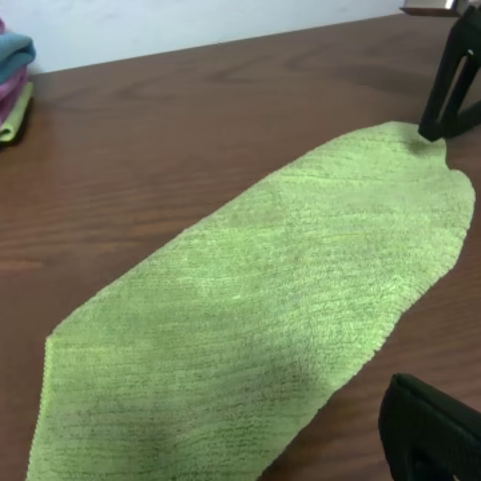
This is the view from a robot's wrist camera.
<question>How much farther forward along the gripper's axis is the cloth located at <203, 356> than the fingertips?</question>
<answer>12.6 cm more.</answer>
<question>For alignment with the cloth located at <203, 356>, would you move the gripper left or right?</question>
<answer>Confirmed: right.</answer>
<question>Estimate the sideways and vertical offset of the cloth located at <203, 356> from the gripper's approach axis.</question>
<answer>It's 1.6 cm right and 9.8 cm down in the gripper's frame.</answer>
